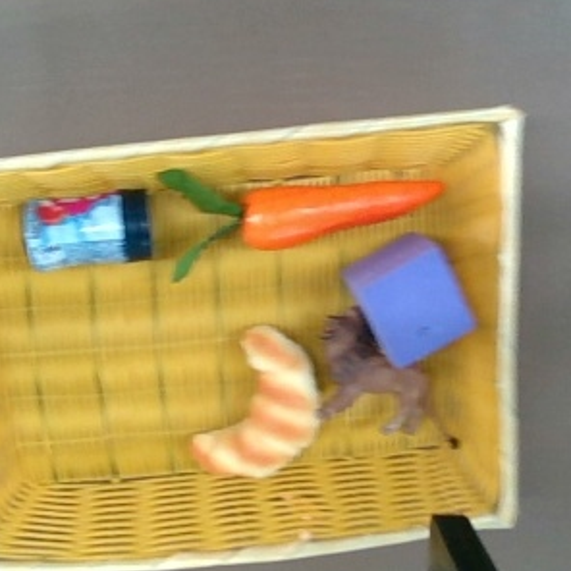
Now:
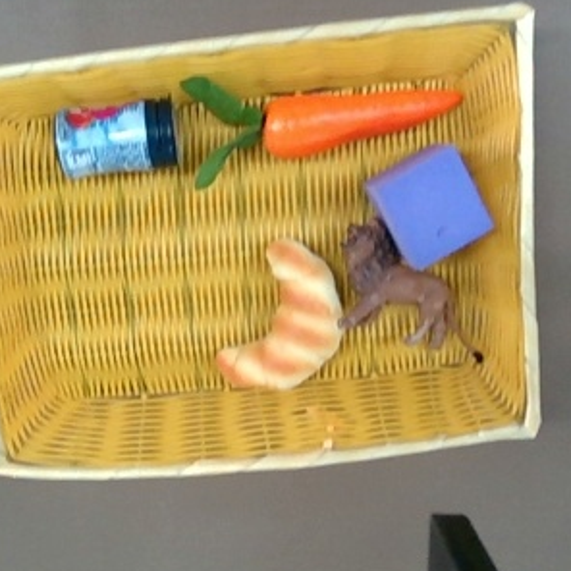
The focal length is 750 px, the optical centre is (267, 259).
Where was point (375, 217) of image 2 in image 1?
[354, 307]
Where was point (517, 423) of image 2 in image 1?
[494, 513]
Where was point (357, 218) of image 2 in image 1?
[336, 305]
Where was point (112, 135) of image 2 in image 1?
[85, 231]
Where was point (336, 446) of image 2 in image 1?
[313, 537]
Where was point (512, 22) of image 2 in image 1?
[498, 123]
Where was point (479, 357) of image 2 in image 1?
[455, 443]
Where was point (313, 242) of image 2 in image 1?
[291, 328]
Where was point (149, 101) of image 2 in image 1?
[124, 193]
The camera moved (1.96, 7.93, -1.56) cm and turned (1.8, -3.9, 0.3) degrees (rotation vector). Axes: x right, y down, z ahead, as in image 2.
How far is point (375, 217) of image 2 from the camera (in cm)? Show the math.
In image 1: (354, 307)
Lens distortion: small
Without the rotation = (354, 307) rotated by (-1.8, 3.9, -0.3) degrees = (407, 331)
Parallax in y = 331 - 217 = 114 px
Pixels from centre = 331 - 259 = 72 px
Depth = (focal length * move down - pixels from centre * move ahead) / parallax = (750 * 7.93 - 72 * (-1.56)) / 114 = (5947.5 - (-112.32)) / 114 = 6059.82 / 114 = 53.2 cm
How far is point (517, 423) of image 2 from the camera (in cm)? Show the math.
In image 1: (494, 513)
Lens distortion: small
Without the rotation = (494, 513) rotated by (-1.8, 3.9, -0.3) degrees = (555, 545)
Parallax in y = 545 - 423 = 122 px
Pixels from centre = 545 - 259 = 286 px
Depth = (focal length * move down - pixels from centre * move ahead) / parallax = (750 * 7.93 - 286 * (-1.56)) / 122 = (5947.5 - (-446.16)) / 122 = 6393.66 / 122 = 52.4 cm
